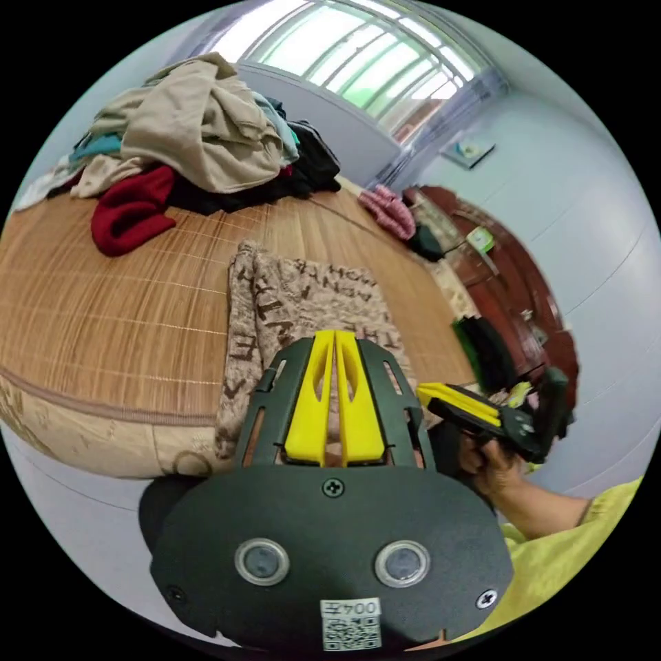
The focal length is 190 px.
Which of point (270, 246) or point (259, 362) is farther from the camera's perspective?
point (270, 246)

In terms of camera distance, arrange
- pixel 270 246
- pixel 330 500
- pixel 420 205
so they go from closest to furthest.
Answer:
pixel 330 500 < pixel 270 246 < pixel 420 205

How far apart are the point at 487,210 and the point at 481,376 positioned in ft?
5.748

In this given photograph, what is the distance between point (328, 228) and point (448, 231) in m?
1.528

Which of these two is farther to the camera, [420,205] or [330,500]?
[420,205]

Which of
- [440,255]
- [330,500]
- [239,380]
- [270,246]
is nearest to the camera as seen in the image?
[330,500]

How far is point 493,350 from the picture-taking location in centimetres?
81.2

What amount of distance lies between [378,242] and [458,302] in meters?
0.792

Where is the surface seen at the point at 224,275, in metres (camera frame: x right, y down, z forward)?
(-0.227, -0.130, 0.361)

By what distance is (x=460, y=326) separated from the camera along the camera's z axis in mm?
984

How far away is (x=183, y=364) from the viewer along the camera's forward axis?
0.241 m

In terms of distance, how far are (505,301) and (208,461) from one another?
1.846 metres

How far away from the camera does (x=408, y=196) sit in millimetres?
1910

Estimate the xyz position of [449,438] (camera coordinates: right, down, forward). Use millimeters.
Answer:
(386, 337, 524)

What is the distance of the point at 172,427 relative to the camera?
0.633 ft

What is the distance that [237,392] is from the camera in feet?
0.752

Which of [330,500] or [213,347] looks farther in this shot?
[213,347]

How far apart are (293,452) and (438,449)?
66.6cm

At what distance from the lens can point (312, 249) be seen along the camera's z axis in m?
0.590

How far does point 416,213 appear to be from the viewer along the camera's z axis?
5.859 ft

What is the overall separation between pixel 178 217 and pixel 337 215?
73.8cm

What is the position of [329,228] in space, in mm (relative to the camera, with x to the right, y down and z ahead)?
(-14, -450, 740)

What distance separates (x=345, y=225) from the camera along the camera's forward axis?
861 mm
